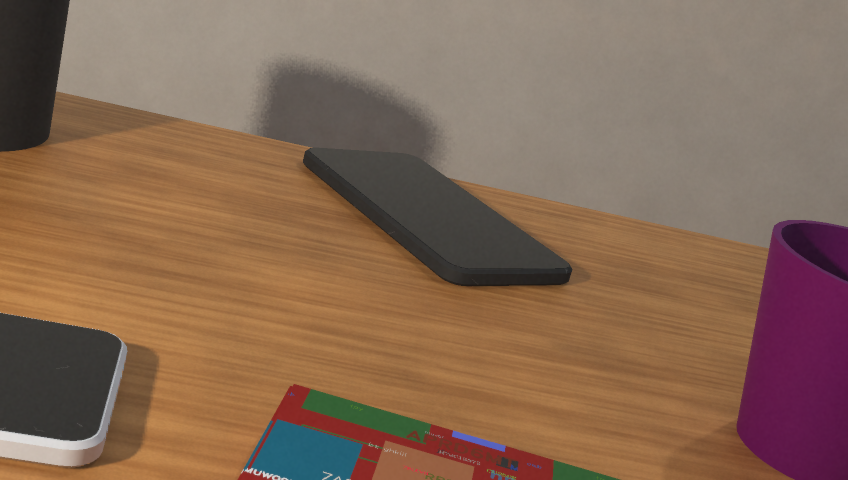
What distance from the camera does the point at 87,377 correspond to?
1.149 feet

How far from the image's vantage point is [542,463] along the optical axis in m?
0.36

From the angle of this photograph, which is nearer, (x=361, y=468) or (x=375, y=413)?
(x=361, y=468)

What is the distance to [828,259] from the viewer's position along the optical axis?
45.9cm

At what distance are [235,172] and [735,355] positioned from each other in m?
0.25

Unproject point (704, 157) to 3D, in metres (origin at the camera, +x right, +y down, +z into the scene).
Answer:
(0.228, -0.067, 0.982)

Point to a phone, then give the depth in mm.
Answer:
(437, 219), 562 mm

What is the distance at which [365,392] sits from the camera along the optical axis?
40.3 centimetres

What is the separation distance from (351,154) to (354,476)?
0.32 m

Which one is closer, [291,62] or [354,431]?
[354,431]

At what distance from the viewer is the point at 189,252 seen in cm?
47.5

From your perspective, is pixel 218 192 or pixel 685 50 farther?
pixel 685 50

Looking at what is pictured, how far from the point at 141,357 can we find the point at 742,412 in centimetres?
21.6

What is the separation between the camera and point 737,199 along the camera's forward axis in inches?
39.27

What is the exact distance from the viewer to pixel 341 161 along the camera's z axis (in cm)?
60.9

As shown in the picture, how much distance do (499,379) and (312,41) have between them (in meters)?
0.54

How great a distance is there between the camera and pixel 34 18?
511 mm

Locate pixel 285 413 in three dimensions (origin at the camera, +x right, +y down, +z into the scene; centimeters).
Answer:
(-4.0, 5.0, 34.5)
